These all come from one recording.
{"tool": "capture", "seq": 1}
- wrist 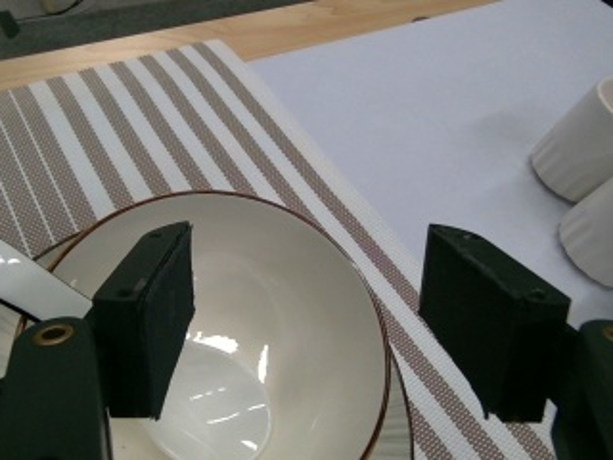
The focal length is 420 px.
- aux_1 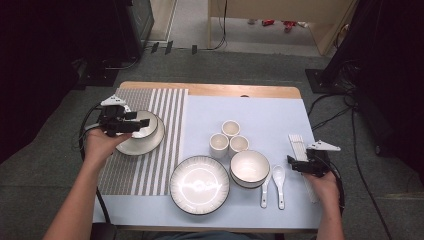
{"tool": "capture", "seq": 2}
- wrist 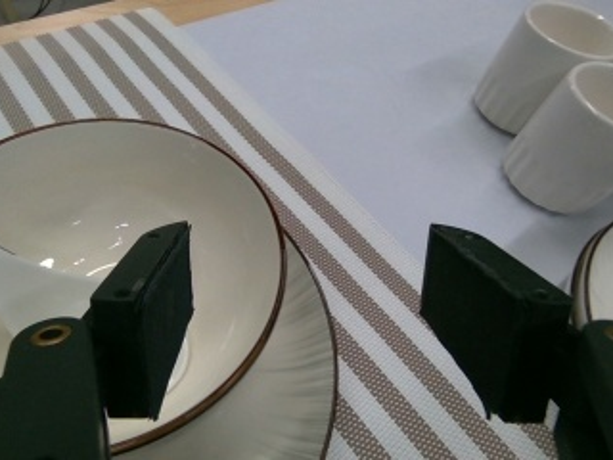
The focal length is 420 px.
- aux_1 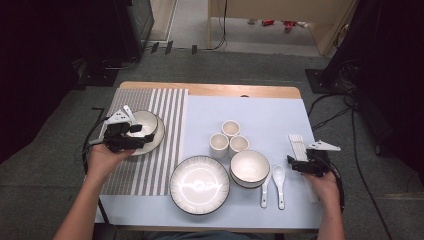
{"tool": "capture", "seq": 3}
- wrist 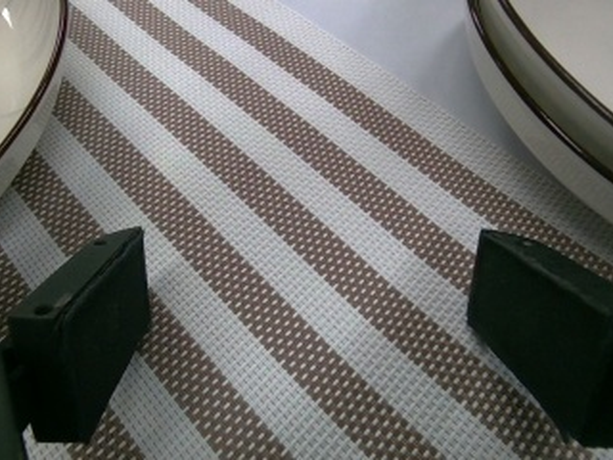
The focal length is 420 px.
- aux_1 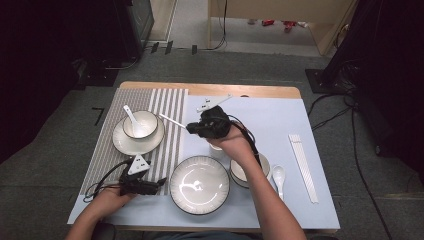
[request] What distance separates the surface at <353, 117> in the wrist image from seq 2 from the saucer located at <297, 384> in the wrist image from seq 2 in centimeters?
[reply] 18.9
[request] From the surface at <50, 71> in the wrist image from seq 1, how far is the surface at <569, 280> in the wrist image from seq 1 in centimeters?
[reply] 38.8
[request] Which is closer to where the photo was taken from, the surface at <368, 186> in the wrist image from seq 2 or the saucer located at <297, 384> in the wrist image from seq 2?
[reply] saucer located at <297, 384> in the wrist image from seq 2
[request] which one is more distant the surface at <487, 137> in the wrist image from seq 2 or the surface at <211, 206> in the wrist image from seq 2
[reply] surface at <487, 137> in the wrist image from seq 2
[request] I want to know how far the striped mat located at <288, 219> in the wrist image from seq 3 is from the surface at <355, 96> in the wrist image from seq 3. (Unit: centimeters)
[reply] 5.2
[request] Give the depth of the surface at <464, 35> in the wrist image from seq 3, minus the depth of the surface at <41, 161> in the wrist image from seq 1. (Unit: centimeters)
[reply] -7.3
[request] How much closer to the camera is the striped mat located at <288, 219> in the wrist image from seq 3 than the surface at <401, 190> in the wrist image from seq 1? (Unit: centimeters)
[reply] 17.2
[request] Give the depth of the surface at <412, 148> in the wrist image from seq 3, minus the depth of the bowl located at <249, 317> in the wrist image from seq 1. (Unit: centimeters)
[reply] -6.5
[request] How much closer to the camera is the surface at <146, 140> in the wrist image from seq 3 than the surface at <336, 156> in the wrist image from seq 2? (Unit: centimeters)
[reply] 14.2
